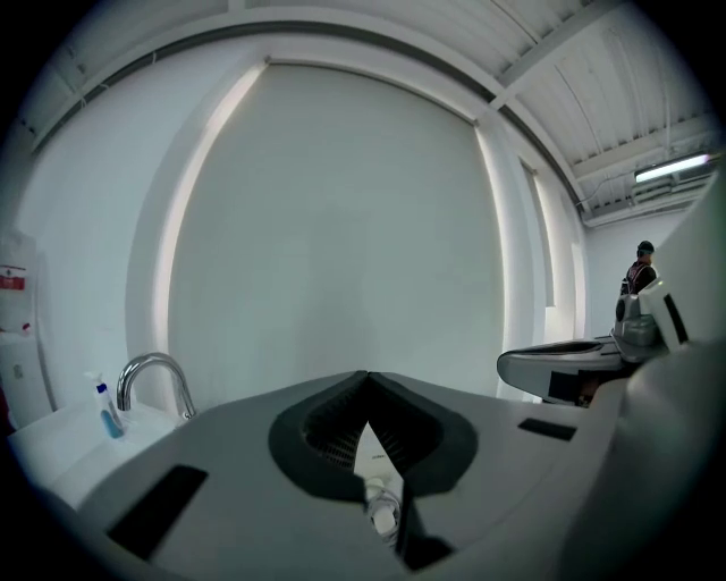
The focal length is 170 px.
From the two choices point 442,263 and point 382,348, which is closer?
point 382,348

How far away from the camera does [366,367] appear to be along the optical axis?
0.54 meters

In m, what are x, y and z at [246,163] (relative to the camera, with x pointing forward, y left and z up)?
(0.447, 0.414, 0.441)

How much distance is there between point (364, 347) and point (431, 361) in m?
0.29

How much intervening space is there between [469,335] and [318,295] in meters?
0.68

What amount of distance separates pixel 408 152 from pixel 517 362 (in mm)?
900

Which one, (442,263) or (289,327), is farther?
(442,263)

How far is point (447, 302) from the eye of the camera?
0.67 meters

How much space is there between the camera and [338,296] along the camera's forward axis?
0.53 meters

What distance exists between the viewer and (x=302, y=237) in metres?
0.50

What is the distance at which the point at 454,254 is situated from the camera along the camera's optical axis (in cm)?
69.8

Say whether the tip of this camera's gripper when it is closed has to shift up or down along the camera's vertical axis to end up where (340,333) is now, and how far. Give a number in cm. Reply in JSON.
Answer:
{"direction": "down", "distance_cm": 8.1}

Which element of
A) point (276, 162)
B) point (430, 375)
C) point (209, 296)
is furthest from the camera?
point (430, 375)

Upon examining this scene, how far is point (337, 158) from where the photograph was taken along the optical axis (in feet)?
1.81

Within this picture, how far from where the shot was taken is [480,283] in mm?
753

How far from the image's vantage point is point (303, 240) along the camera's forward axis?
50.1cm

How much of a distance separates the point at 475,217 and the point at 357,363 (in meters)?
0.91

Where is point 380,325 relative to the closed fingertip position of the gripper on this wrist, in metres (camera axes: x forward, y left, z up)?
(0.454, -0.044, -0.065)

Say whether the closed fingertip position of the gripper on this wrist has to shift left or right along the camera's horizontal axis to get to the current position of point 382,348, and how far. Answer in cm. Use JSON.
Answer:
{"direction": "right", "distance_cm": 5.2}

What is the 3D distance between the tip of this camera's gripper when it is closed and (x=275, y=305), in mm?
446

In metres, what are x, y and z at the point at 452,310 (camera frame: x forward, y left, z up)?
(0.674, -0.367, -0.087)

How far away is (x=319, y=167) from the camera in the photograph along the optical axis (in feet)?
1.73

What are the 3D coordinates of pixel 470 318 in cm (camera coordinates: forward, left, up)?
(71.5, -48.6, -13.2)

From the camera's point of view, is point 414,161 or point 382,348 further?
point 414,161

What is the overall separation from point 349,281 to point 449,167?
83.6 cm

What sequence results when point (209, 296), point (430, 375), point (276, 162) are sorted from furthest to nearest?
point (430, 375)
point (276, 162)
point (209, 296)

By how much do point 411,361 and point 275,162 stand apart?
0.87 m
